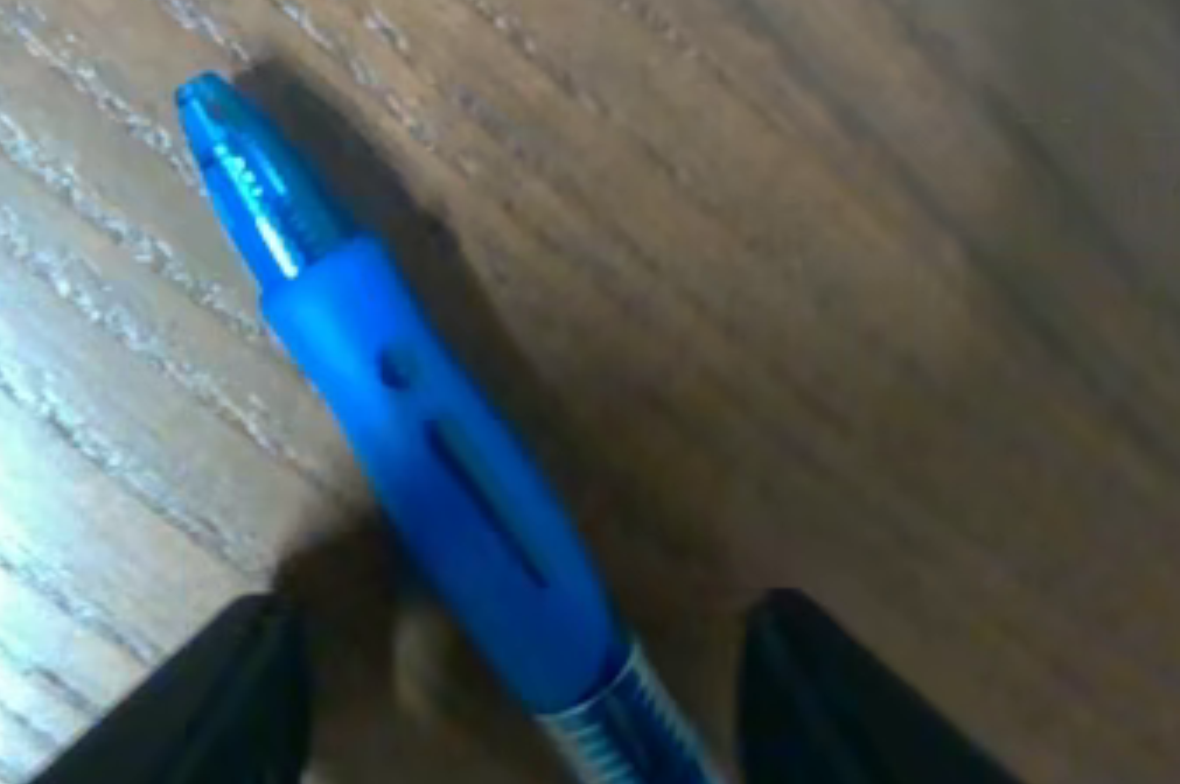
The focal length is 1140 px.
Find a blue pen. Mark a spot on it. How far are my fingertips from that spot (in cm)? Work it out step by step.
Where the fingertips would meet: at (508, 678), depth ≈ 9.5 cm
Blue pen: at (463, 491), depth ≈ 8.9 cm
Ahead = object depth - fingertip depth = 8.9 - 9.5 = -0.6 cm
Right of the fingertips ≈ -0.3 cm
Down from the fingertips ≈ -1.7 cm
Straight-line distance = √(ahead² + right² + down²) = √((-0.6)² + (-0.3)² + (-1.7)²) = 1.8 cm
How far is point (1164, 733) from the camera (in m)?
0.108
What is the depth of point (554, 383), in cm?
9.9
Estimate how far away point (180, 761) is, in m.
0.068
